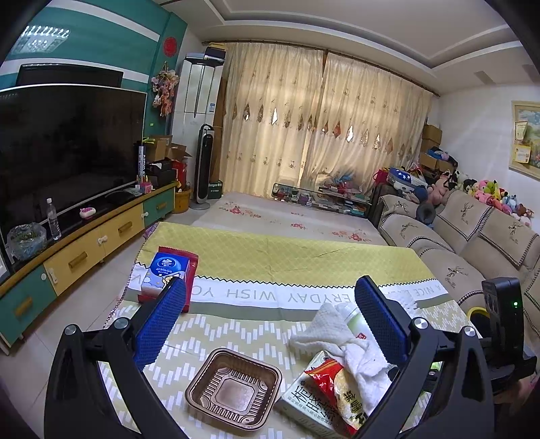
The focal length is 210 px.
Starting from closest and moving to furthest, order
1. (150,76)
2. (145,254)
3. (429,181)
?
(145,254), (150,76), (429,181)

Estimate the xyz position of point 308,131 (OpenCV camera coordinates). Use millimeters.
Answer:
(541, -1227, 2557)

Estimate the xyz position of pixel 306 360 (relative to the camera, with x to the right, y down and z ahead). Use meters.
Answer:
(0.042, 0.152, 0.190)

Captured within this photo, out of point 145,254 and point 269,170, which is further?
point 269,170

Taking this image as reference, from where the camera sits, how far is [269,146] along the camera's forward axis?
2661 mm

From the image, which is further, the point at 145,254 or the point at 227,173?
the point at 227,173

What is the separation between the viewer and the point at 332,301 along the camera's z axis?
28.8cm

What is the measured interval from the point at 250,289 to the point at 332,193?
249.9 cm

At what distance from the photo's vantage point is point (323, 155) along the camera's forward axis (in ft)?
8.74

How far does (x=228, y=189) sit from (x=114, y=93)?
201.5cm

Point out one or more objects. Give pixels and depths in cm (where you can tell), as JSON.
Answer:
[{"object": "red snack wrapper", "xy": [331, 382], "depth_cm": 13.4}, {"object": "red packet", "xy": [191, 267]}, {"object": "blue tissue pack", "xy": [165, 274], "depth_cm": 24.0}, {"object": "TV stand", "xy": [84, 250]}, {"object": "yellow-green cloth", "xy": [287, 257], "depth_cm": 36.5}, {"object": "bottle", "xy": [354, 321]}]

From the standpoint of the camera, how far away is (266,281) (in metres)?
0.31

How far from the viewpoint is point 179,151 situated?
1.99 meters

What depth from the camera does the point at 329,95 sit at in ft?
7.51

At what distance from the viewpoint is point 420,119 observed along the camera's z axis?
6.908 ft

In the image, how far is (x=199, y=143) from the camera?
2093mm

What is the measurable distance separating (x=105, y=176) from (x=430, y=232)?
2.86 m

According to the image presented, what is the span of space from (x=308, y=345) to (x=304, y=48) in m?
3.10
